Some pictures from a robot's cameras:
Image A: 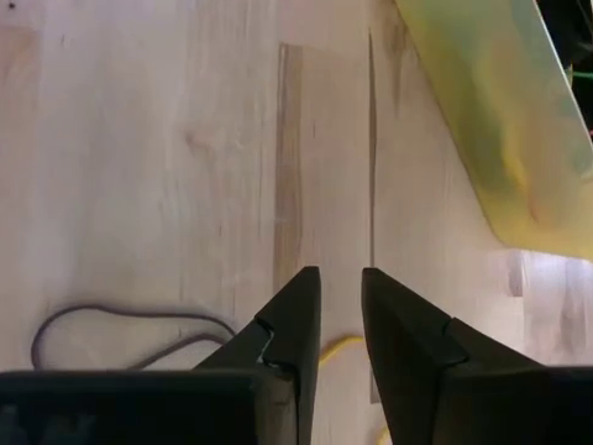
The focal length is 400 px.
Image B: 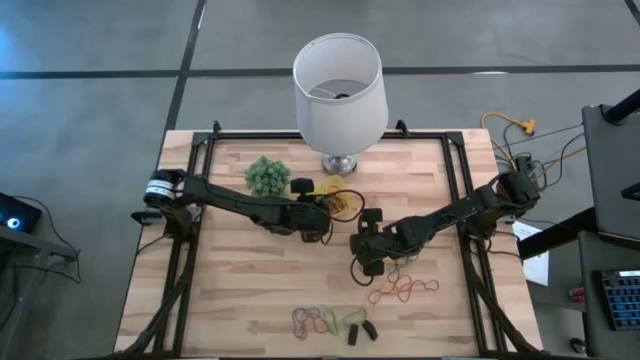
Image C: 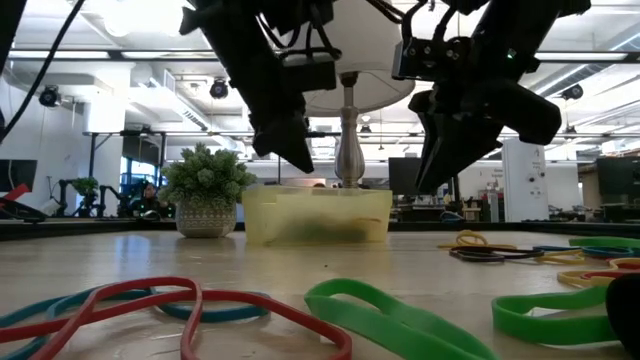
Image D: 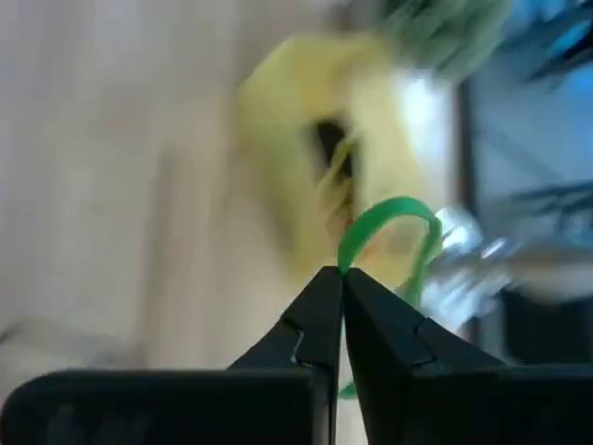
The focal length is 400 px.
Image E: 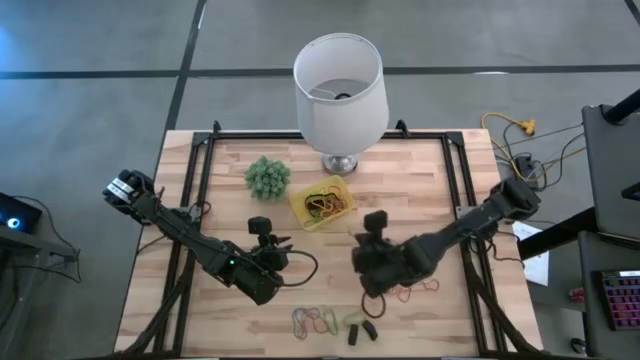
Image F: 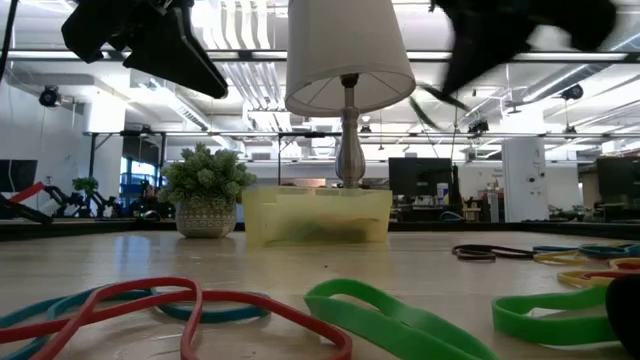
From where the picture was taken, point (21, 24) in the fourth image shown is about 21.1 cm away.
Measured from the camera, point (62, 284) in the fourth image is 21.2 cm away.
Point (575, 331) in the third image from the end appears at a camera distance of 226.6 cm.
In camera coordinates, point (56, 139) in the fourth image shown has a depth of 21.7 cm.
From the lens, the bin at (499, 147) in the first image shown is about 16.9 cm away.
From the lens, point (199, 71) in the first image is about 16.2 cm away.
